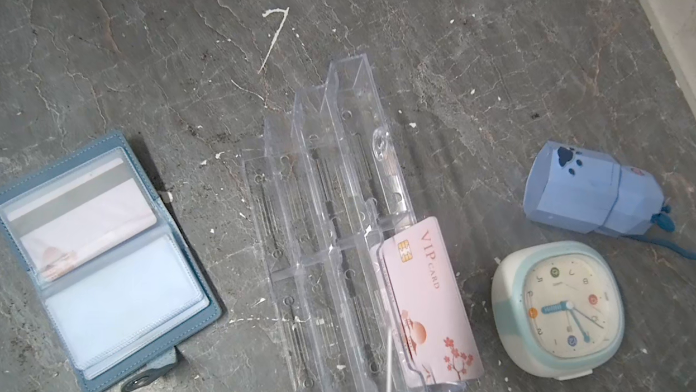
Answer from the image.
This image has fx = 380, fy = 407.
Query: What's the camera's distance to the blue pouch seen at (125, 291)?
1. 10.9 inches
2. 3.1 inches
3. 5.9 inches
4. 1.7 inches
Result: 1
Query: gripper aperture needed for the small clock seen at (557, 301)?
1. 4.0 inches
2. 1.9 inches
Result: 1
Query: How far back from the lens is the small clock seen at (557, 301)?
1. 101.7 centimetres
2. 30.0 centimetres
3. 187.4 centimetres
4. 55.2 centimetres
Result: 2
